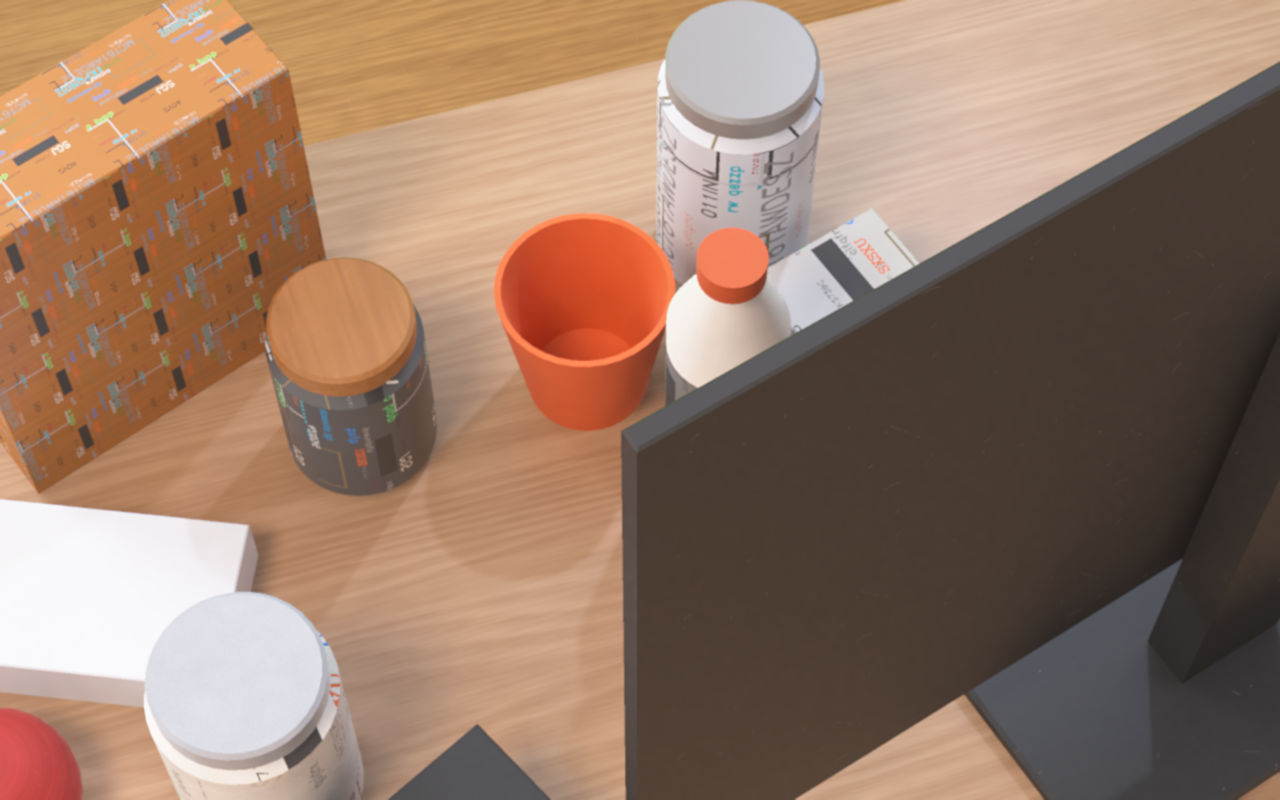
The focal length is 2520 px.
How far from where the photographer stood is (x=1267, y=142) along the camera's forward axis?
760 mm

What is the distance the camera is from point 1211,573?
1.047 meters

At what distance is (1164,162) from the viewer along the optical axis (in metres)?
0.727

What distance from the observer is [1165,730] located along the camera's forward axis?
111.7 cm

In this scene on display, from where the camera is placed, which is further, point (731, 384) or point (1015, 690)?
point (1015, 690)

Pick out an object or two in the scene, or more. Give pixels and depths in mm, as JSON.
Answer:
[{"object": "jar", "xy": [351, 376], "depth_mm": 1093}]

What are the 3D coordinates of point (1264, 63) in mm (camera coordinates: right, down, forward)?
(326, -175, 1312)

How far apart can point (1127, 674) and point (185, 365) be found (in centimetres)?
45.9

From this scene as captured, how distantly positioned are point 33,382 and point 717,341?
1.003 ft

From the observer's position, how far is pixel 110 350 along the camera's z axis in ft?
3.730

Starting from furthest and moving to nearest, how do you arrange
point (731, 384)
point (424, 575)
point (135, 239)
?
point (424, 575)
point (135, 239)
point (731, 384)

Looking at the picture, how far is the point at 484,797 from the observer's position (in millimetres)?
1039

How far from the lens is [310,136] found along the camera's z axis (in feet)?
6.939

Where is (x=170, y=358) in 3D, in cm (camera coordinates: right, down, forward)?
(-21.9, -1.9, 117.4)

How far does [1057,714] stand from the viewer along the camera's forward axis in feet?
3.678

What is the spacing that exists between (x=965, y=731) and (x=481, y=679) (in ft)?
0.719

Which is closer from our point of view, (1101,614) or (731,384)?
(731,384)

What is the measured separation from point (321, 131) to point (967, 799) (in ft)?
3.804
